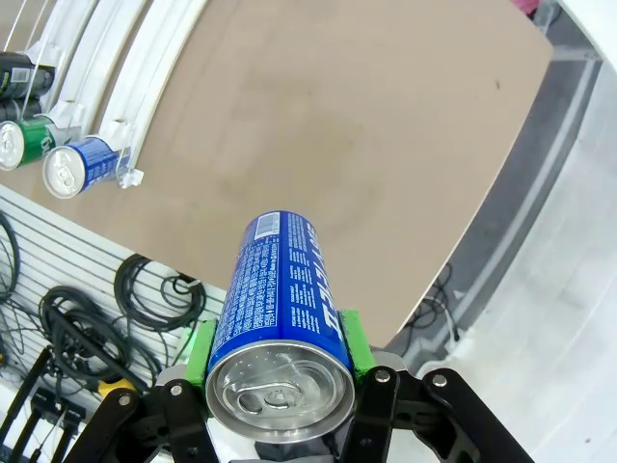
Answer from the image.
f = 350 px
<question>Distance from camera: which is greater, the blue can located at (281, 300) or the surface at (492, 332)? Tell me briefly.</question>
<answer>It's the surface at (492, 332).</answer>
<question>Of the surface at (59, 135) and the surface at (282, 194), which sits deeper in the scene? Tell me briefly.</question>
<answer>The surface at (282, 194) is the farther one.</answer>
<question>The surface at (43, 428) and the surface at (102, 416): which one is nearer to the camera? Tell me briefly.</question>
<answer>The surface at (102, 416) is in front.</answer>
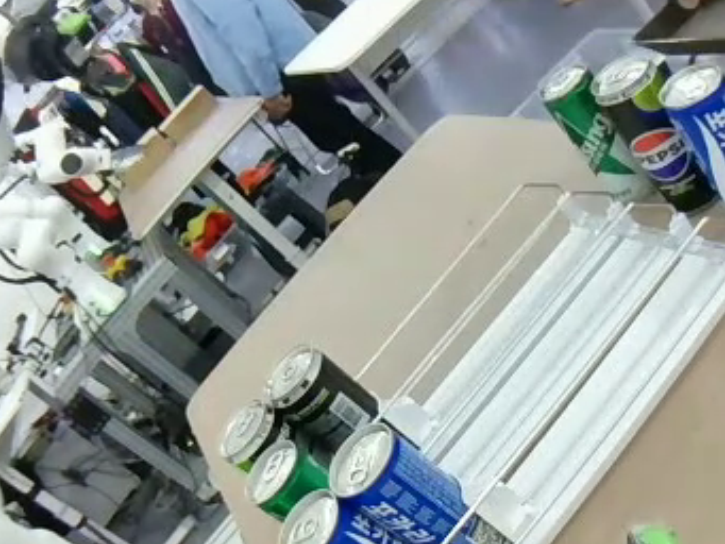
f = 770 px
<question>Distance from camera: which is greater, the surface at (60, 421) or the surface at (260, 279)? Tell me briefly.</question>
<answer>It's the surface at (260, 279).</answer>
<question>Of the surface at (398, 224) and the surface at (169, 542), which sits deeper in the scene? Tell me briefly.</question>
<answer>The surface at (169, 542) is the farther one.</answer>
<question>The surface at (190, 168) and the surface at (207, 111): which one is nearer to the camera? Tell me briefly.</question>
<answer>The surface at (190, 168) is in front.</answer>
